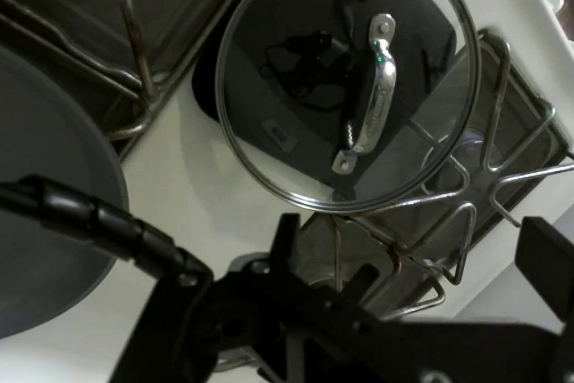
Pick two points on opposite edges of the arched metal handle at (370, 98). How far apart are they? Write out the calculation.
Real size ≈ 13.2 cm
Opposite edges: (352, 171), (392, 18)
Apparent size = √((392 - 352)² + (171 - 18)²) = 158 px
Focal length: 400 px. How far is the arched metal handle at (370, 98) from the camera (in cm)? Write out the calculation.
Depth = focal length · real size / apparent size = 400 · 13.2 / 158 = 33.4 cm
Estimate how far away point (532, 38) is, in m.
0.374
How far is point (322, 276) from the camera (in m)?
0.449
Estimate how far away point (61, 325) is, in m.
0.359
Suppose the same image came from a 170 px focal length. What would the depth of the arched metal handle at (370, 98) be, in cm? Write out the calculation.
Depth = focal length · real size / apparent size = 170 · 13.2 / 158 = 14.2 cm
